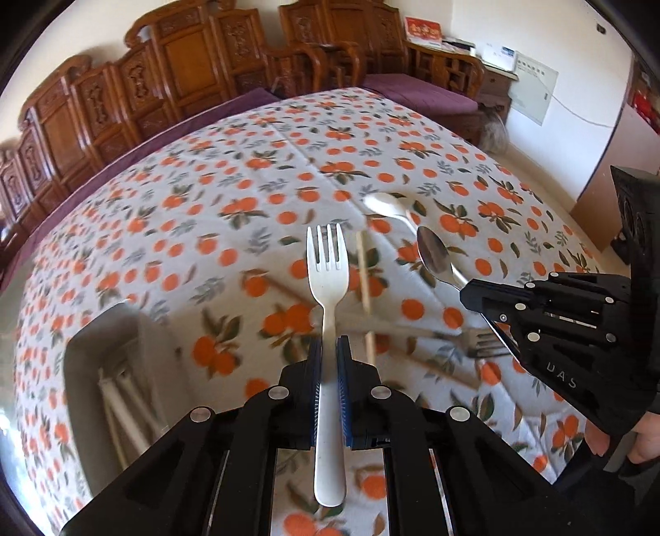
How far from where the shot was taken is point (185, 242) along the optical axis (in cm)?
26.1

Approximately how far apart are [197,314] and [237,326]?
0.149ft

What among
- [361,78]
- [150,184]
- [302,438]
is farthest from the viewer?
[361,78]

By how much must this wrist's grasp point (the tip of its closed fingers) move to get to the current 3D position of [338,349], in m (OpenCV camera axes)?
(0.004, -0.004, -0.020)

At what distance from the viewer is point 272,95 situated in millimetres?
804

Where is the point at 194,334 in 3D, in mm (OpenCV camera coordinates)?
(-122, 49, 201)

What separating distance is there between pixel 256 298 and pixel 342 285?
0.10 m

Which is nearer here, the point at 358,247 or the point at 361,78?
the point at 358,247

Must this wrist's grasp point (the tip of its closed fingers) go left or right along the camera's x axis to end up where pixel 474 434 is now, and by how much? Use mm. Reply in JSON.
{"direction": "right", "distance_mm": 43}

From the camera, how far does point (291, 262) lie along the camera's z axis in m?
0.24

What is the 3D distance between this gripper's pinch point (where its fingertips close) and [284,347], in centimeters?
7.5

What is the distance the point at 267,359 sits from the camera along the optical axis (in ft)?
0.62

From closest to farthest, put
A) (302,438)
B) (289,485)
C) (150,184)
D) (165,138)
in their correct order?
(302,438), (289,485), (150,184), (165,138)

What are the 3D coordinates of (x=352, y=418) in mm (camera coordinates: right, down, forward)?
(7, 44, 72)

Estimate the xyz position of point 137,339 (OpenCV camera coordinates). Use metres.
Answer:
(-0.191, 0.059, 0.195)

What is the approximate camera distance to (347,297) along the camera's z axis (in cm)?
21.6

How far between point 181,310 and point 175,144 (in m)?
0.44

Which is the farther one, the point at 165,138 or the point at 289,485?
the point at 165,138

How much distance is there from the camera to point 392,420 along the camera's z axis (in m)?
0.07

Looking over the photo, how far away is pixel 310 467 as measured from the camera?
0.472 ft

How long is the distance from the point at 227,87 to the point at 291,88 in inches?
14.28

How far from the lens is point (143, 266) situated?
24.7 centimetres

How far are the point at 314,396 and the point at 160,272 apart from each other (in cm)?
24.9

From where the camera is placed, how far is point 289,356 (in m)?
0.19

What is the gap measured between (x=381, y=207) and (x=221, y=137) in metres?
0.37

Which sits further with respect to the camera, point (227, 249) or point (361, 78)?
point (361, 78)

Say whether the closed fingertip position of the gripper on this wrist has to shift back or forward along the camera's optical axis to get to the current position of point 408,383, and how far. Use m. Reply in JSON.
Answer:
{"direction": "forward", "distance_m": 0.044}
